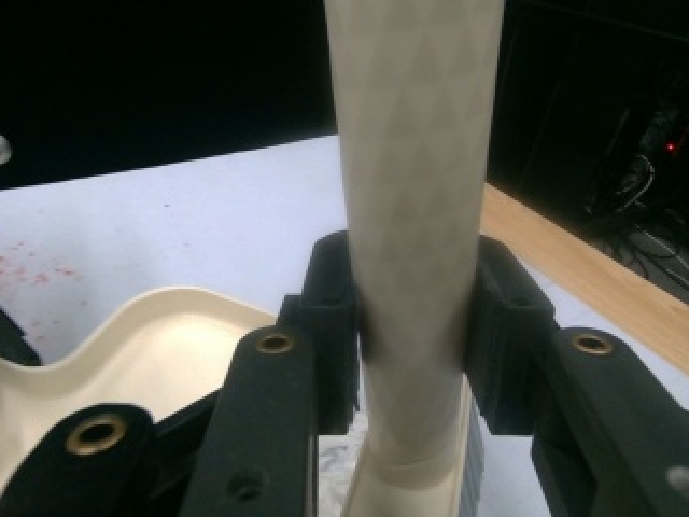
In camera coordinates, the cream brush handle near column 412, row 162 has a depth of 6.6 centimetres.
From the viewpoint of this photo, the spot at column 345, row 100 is 6.7 centimetres away.
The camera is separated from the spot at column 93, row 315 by 26.2 centimetres.
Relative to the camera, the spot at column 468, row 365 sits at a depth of 9.2 centimetres.
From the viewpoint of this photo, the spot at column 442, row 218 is 7.2 centimetres away.
